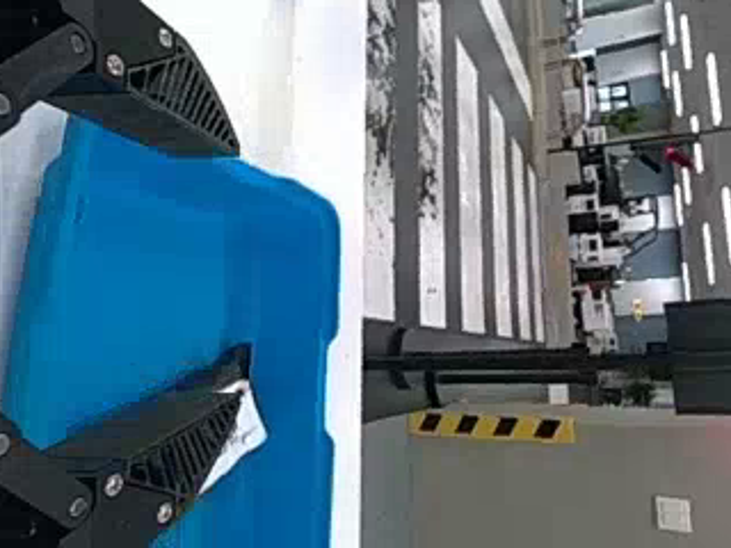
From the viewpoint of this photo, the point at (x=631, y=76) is 8.2 m away.
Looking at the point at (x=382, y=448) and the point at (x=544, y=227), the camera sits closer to the point at (x=382, y=448).
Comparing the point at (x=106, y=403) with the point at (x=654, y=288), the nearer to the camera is the point at (x=106, y=403).
